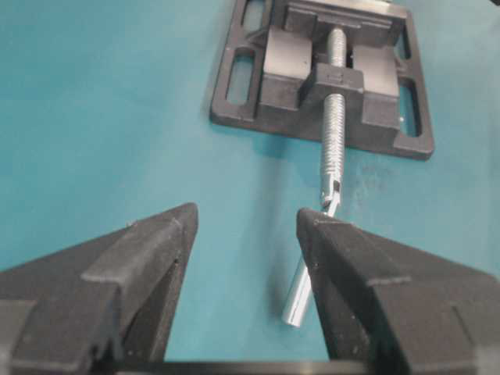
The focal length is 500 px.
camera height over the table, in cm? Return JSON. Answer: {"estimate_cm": 25.3}
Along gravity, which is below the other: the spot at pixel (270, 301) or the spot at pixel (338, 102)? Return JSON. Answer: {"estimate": "spot at pixel (270, 301)"}
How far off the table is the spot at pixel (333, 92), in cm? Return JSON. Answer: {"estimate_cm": 4.4}
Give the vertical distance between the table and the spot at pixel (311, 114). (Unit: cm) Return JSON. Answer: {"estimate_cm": 2.2}
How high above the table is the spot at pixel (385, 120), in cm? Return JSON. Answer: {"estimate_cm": 2.4}
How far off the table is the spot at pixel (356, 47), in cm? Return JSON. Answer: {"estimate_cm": 2.7}
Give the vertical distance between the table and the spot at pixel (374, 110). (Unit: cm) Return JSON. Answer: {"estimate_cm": 2.4}
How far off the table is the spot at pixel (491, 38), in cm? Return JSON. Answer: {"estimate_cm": 0.0}
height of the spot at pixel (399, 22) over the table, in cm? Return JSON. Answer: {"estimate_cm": 4.8}
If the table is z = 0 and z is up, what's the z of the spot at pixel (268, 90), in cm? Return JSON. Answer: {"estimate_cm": 2.4}
